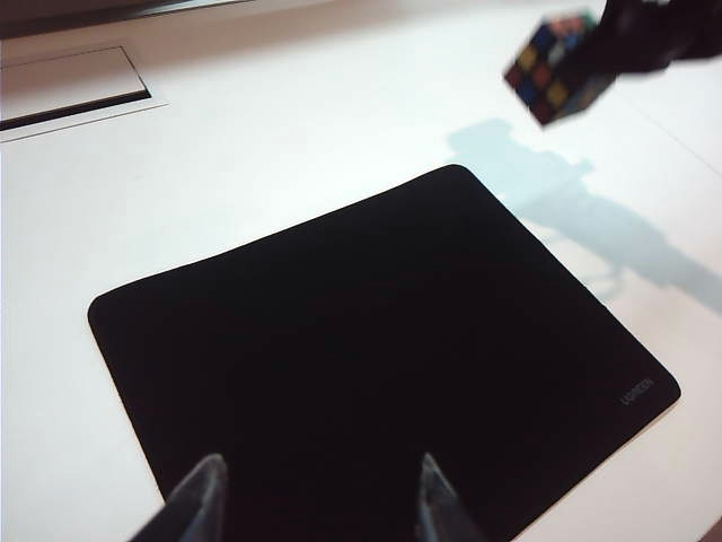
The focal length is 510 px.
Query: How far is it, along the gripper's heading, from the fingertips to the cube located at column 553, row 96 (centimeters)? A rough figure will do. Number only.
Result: 33
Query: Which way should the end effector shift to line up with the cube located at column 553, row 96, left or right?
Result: right
